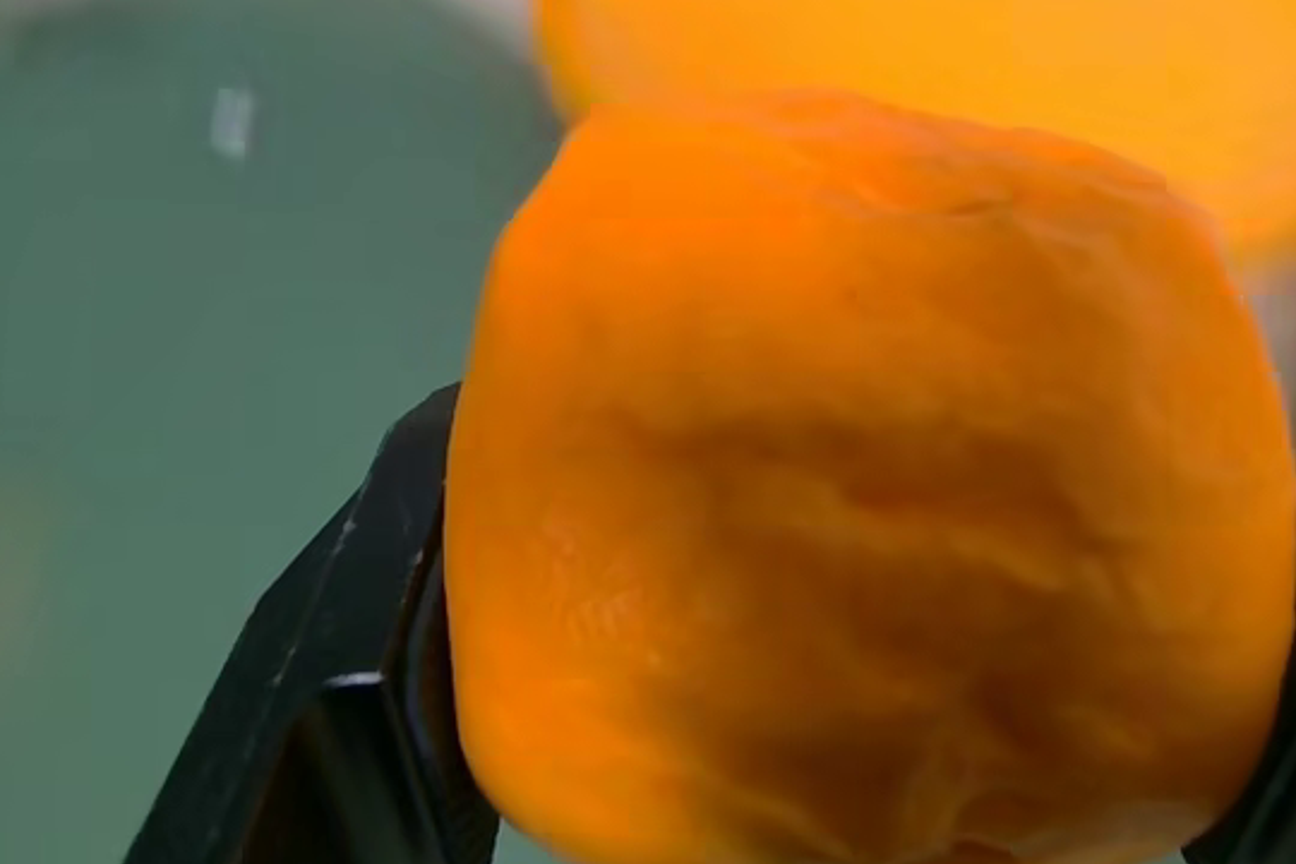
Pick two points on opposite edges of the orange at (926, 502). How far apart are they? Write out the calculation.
Real size ≈ 5.5 cm
Edge pixels: (447, 502), (1294, 502)
Size in the image = 1294 - 447 = 847 px
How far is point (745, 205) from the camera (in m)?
0.060
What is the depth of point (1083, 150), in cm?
6.7
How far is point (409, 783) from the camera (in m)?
0.061
